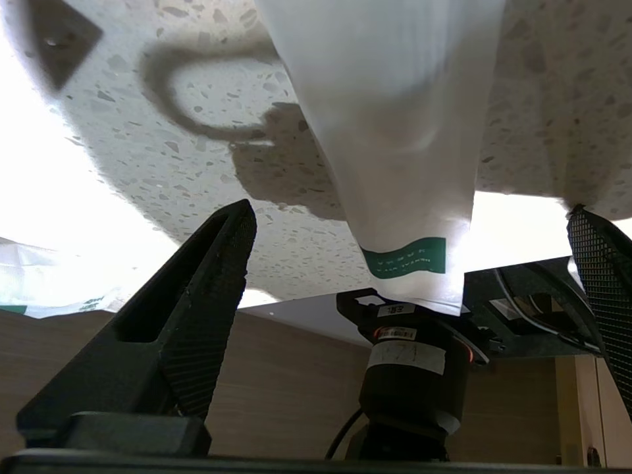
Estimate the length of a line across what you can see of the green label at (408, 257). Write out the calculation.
Real span ≈ 2.6 cm
Edge pixels: (366, 262), (445, 254)
Span in pixels = sqrt((445 - 366)^2 + (262 - 254)^2) = 79 px
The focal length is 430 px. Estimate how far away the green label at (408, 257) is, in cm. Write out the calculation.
Distance from the camera = focal length * real span / span in pixels = 430 * 2.6 / 79 = 14.2 cm
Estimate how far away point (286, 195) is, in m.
0.131
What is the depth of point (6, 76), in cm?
9.1
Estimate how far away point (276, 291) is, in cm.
23.9
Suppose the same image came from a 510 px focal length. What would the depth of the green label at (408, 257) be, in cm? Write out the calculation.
Distance from the camera = focal length * real span / span in pixels = 510 * 2.6 / 79 = 16.8 cm
